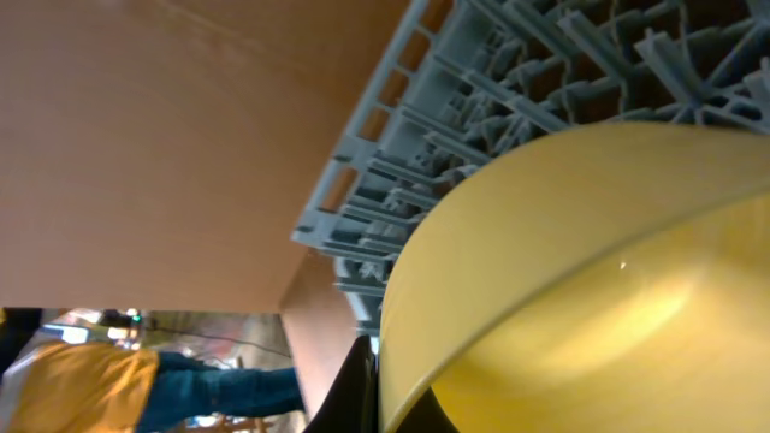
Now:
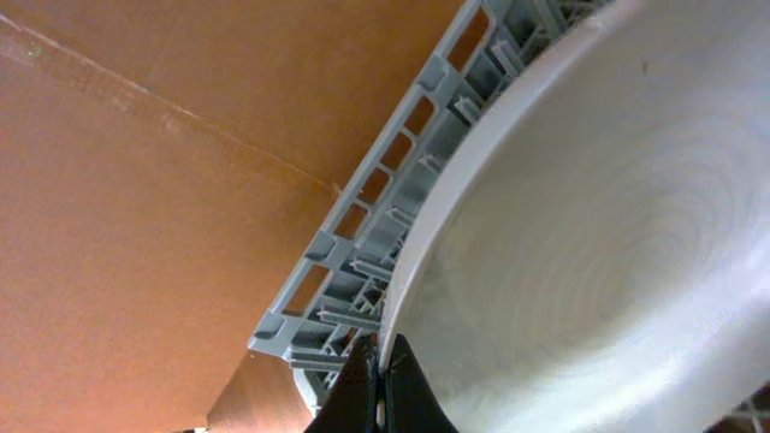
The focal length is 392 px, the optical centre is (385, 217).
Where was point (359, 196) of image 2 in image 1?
[379, 100]
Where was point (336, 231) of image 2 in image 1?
[359, 134]
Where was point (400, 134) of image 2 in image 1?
[415, 32]
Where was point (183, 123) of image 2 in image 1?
[221, 41]
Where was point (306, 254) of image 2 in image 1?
[333, 156]
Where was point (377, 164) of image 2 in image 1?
[394, 66]
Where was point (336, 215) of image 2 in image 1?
[358, 119]
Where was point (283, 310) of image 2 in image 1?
[319, 208]
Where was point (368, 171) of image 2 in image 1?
[386, 74]
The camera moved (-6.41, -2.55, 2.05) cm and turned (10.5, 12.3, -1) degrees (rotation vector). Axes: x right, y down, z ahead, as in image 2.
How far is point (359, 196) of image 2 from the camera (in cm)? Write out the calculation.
In image 1: (379, 100)
Lens distortion: small
With the camera's turn undone = (379, 100) rotated by (-10.5, -12.3, 1) degrees = (296, 172)
Disparity in x = 296 − 359 = -63 px
Pixels from centre = 296 − 385 = -89 px
Depth = (focal length × move right − pixels from centre × move ahead) ÷ disparity = (392 × (-6.41) − (-89) × 2.05) ÷ (-63) = (-2512.72 − (-182.45)) ÷ (-63) = -2330.27 ÷ (-63) = 37.0 cm
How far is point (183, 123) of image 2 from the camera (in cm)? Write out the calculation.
In image 1: (221, 41)
Lens distortion: small
With the camera's turn undone = (221, 41) rotated by (-10.5, -12.3, 1) degrees = (129, 103)
Disparity in x = 129 − 183 = -54 px
Pixels from centre = 129 − 385 = -256 px
Depth = (focal length × move right − pixels from centre × move ahead) ÷ disparity = (392 × (-6.41) − (-256) × 2.05) ÷ (-54) = (-2512.72 − (-524.8)) ÷ (-54) = -1987.92 ÷ (-54) = 36.8 cm
